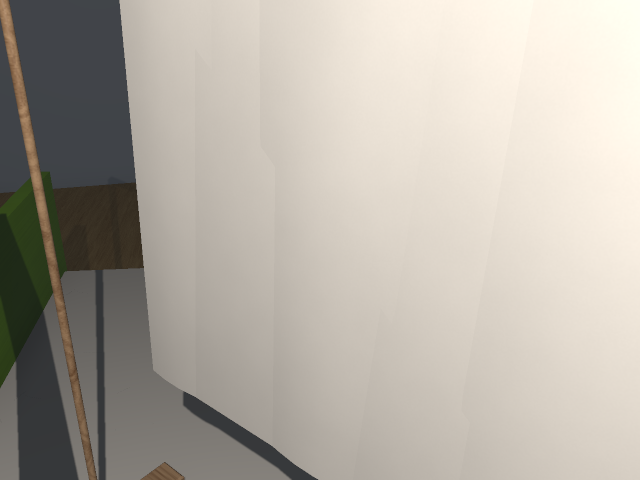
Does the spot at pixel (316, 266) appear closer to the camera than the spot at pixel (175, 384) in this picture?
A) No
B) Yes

B)

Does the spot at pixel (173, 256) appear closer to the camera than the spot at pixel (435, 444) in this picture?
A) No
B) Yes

A)

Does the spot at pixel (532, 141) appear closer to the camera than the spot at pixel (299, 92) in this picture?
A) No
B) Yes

B)

